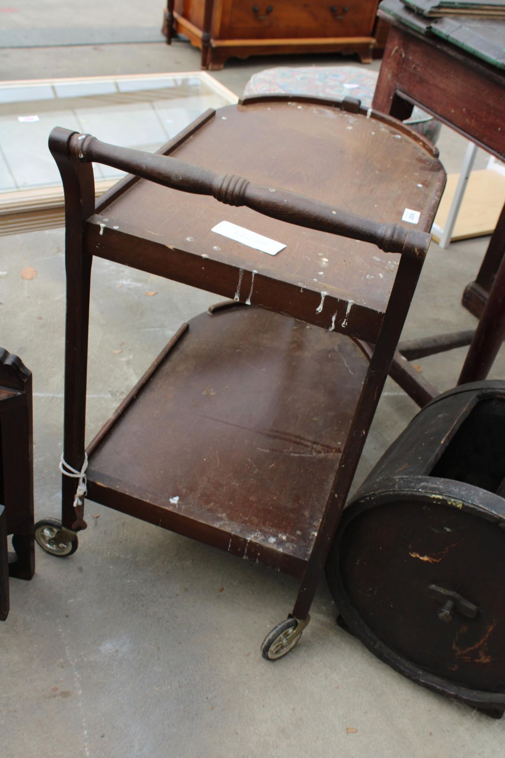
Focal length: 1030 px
Which is bigger, really: the white price tag @ <248, 237> or the turned wooden trolley handle @ <246, 195>?
The turned wooden trolley handle.
Determine the distance from the white price tag @ <248, 237> to the turned wooden trolley handle @ <246, 195>. No need to be exact. Write numbers in words.
Eighteen centimetres.
